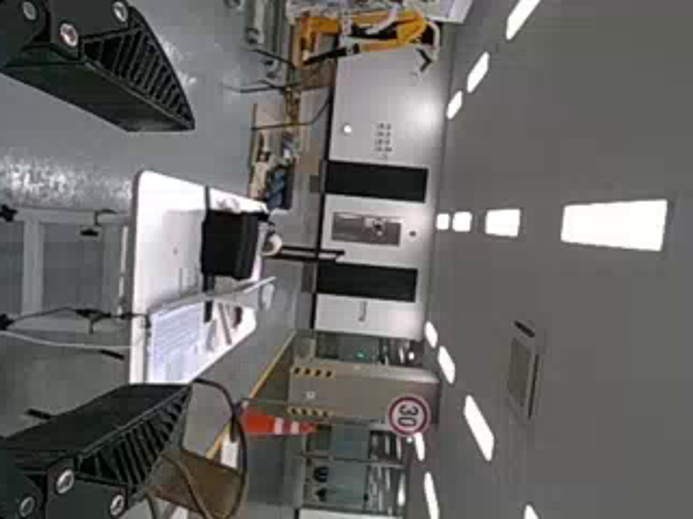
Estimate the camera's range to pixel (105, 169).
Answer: 216.9 cm
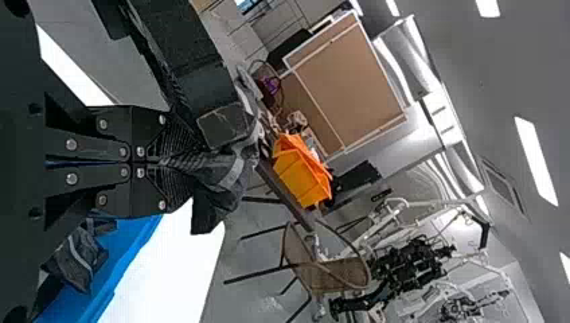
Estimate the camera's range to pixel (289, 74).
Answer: 334.1 cm
